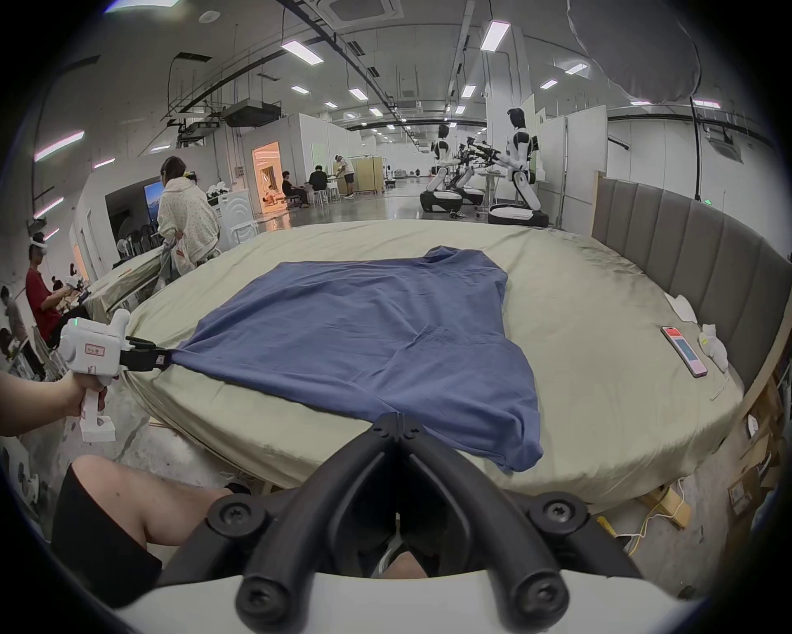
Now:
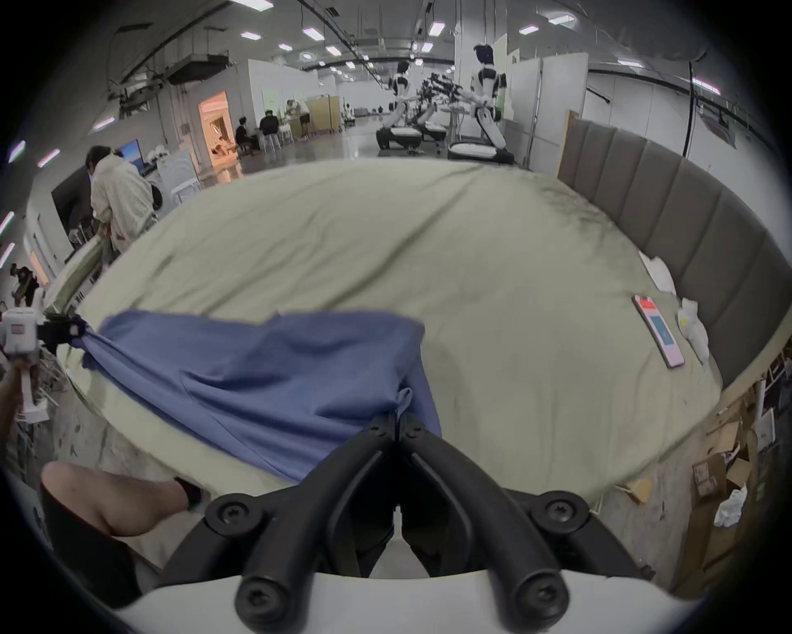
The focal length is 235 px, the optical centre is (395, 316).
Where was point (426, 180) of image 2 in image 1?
[489, 243]
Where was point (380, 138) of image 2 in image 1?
[424, 201]
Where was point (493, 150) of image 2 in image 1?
[530, 212]
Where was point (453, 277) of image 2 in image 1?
[532, 316]
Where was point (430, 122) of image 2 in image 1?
[467, 186]
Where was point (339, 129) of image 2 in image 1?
[382, 190]
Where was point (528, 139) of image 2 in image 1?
[560, 199]
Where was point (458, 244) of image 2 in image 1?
[529, 294]
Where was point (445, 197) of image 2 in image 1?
[508, 258]
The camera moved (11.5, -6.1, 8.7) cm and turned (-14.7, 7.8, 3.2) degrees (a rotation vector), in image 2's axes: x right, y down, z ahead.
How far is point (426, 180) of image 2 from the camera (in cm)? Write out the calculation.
Match in image 1: (489, 243)
Lens distortion: too large to triangulate
Depth ≈ 60.4 cm
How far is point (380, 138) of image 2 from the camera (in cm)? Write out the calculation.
Match in image 1: (424, 201)
Lens distortion: too large to triangulate
Depth ≈ 302.6 cm
